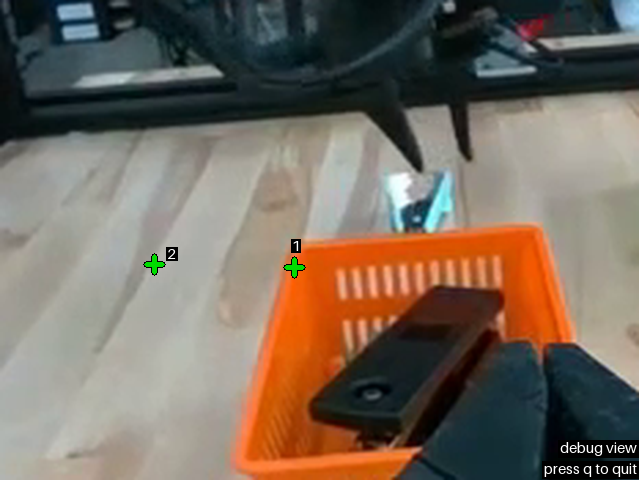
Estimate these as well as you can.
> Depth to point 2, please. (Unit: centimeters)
53.3 centimetres
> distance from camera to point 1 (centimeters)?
36.8 centimetres
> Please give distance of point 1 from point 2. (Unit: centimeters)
18.5 centimetres
